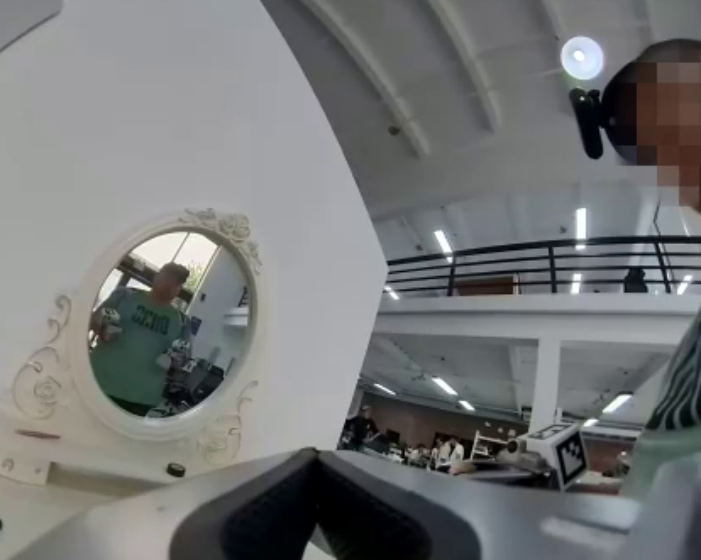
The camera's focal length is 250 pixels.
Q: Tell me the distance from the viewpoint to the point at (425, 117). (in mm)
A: Roughly 4456 mm from the viewpoint.
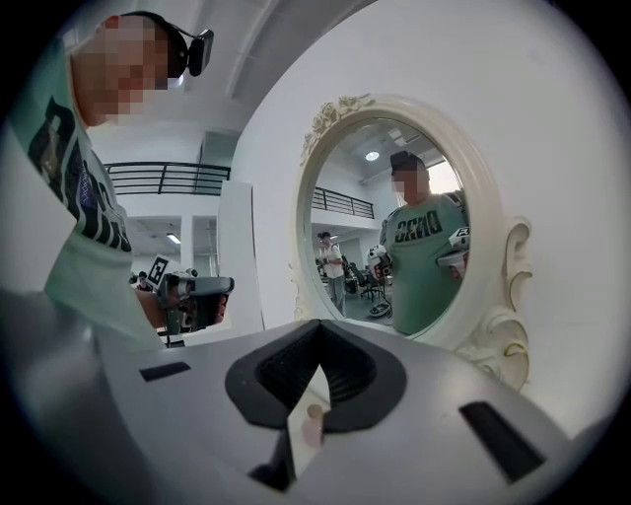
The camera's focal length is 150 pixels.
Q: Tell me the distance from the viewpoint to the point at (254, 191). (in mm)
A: Roughly 1121 mm from the viewpoint.
